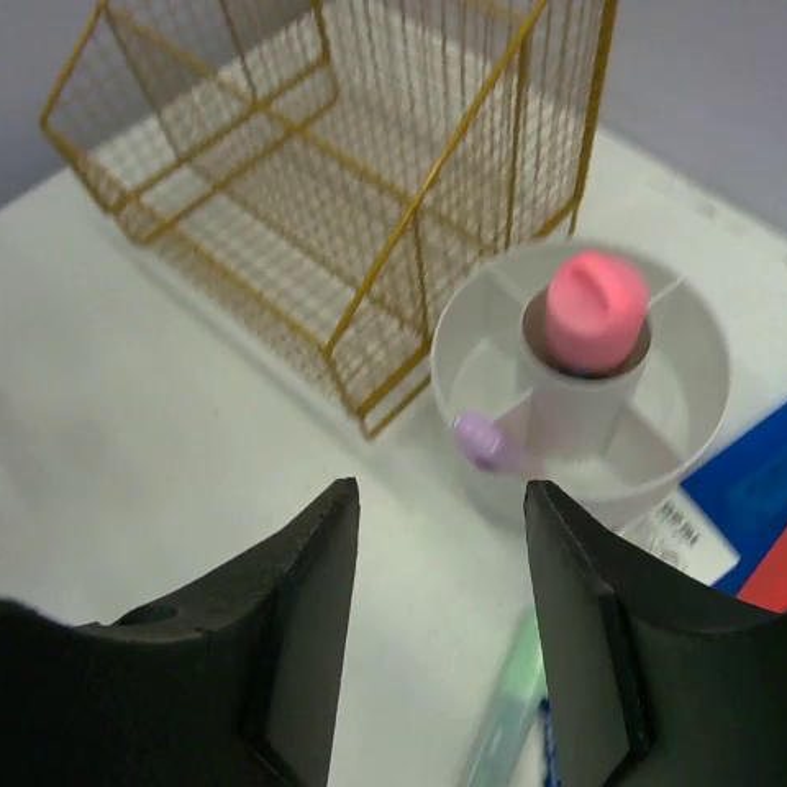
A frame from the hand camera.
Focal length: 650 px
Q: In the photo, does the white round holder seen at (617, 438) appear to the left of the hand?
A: No.
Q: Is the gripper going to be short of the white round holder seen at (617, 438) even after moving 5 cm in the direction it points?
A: Yes.
